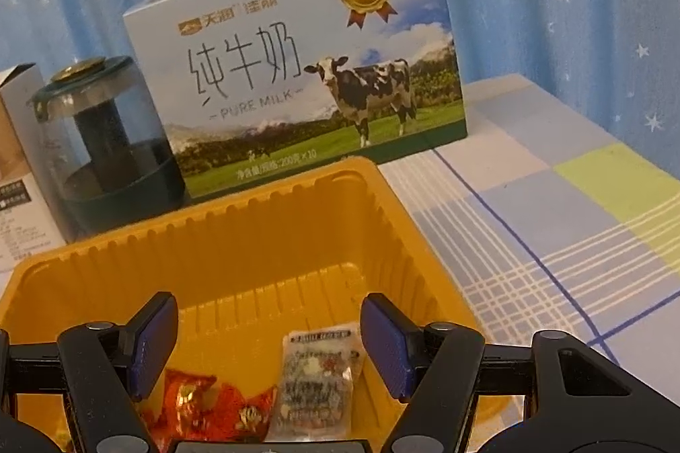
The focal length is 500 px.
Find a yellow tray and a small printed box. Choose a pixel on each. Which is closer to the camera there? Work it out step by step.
Yellow tray: pixel (257, 265), depth ≈ 34.6 cm
Small printed box: pixel (298, 62), depth ≈ 42.1 cm
Comparison: 34.6 < 42.1
Answer: yellow tray
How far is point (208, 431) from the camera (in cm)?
23.2
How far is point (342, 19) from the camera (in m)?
0.408
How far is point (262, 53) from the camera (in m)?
0.416
